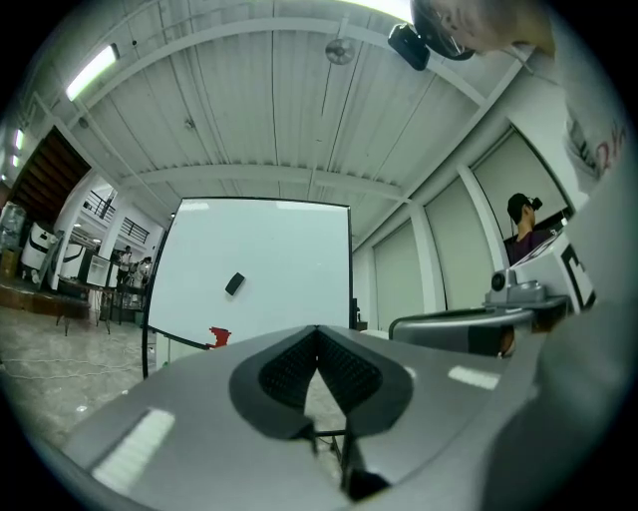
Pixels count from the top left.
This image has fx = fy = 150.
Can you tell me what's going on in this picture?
A fisheye view looks past a dark two-fingered gripper toward a whiteboard in a large room with a white beamed ceiling, with people wearing headgear off to the right.
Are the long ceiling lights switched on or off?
They are switched on.
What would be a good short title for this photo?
Gripper facing a whiteboard
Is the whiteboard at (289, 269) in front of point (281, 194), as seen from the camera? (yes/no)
yes
